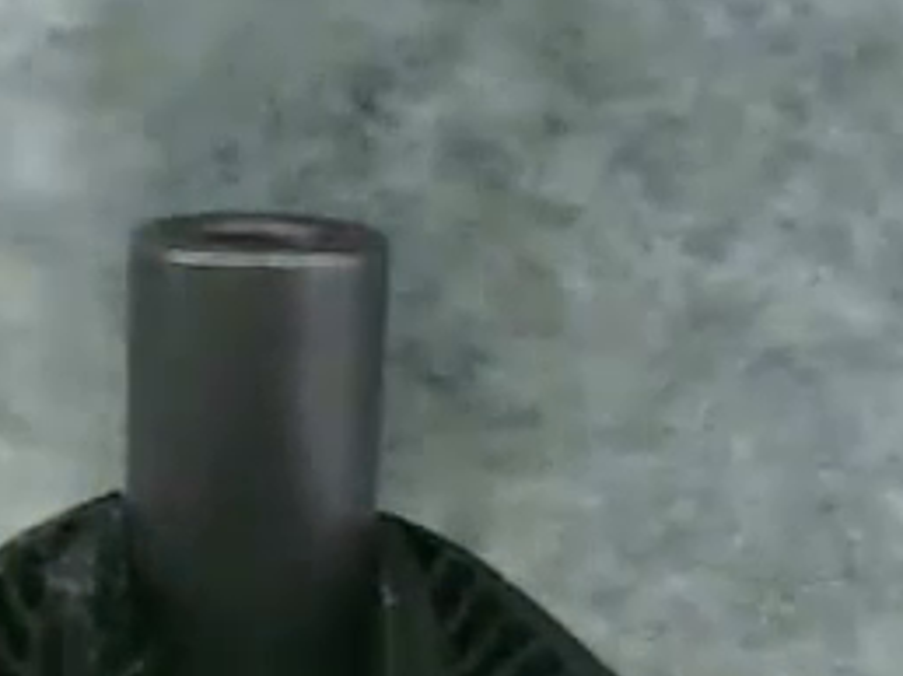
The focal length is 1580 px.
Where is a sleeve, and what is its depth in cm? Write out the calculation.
Pixel: (253, 460)
Edge pixels: (127, 472), (376, 476)
Span in pixels = √((376 - 127)² + (476 - 472)²) = 249 px
Actual span ≈ 1.8 cm
Depth = focal length × actual span / span in pixels = 1580 × 1.8 / 249 = 11.4 cm
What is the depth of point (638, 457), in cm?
12.8
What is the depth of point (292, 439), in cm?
11.2
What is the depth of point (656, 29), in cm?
11.9
